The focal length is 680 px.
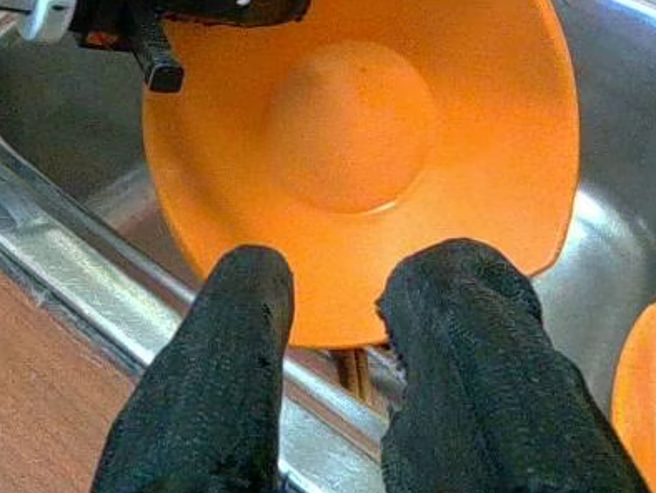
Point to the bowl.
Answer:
(373, 127)

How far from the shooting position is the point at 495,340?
2.90 inches

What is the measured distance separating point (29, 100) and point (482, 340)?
288 mm

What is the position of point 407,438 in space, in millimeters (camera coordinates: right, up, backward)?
(10, -25, -91)

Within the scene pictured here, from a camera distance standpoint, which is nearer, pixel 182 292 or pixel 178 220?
pixel 182 292

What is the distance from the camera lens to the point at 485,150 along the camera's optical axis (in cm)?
33.5

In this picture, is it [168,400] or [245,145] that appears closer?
[168,400]

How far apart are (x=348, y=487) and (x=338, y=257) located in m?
0.18

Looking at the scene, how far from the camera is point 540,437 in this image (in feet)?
0.21

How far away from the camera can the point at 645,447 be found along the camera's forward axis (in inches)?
6.26

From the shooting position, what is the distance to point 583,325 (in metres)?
0.44

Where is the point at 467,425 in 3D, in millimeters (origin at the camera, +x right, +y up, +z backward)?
(14, -18, -68)

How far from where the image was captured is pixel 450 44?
1.050 feet

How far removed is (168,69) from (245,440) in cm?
18.3

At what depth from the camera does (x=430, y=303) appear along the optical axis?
8.5cm

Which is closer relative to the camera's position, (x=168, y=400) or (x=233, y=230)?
(x=168, y=400)

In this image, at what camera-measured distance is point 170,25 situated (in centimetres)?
26.0

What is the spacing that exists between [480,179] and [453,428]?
0.28 meters
